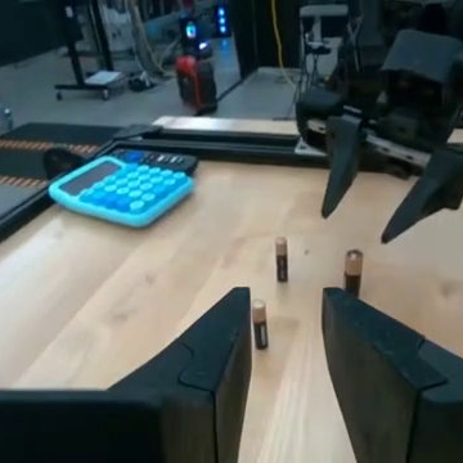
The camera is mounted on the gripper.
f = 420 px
1. lateral delta fingertips to the small dark-and-silver cylindrical battery at column 355, row 255
Roughly is fine.
7 centimetres to the right
2. Distance from the end of the fingers to the blue calculator, please. Roughly is fine.
42 centimetres
3. Distance from the jaw tips to the small dark-and-silver cylindrical battery at column 355, row 255 along the approach axis? Roughly is fine.
21 centimetres
